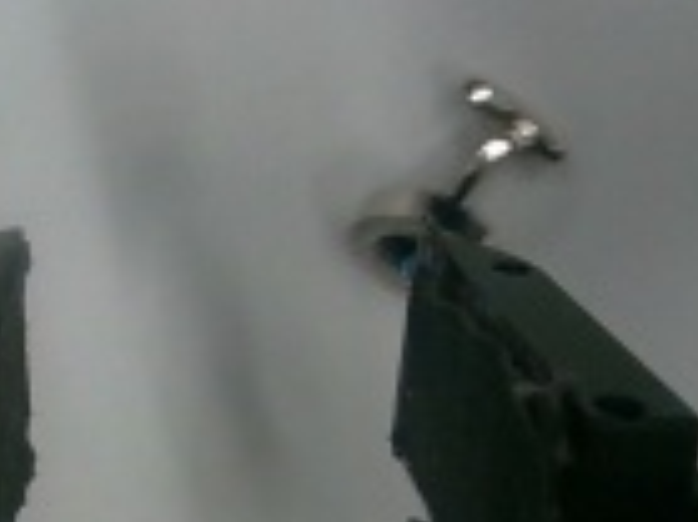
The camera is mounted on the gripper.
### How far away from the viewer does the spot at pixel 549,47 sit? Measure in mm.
About 151mm.

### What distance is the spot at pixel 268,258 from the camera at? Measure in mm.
About 151mm.

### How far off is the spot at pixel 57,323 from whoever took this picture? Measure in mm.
About 147mm.

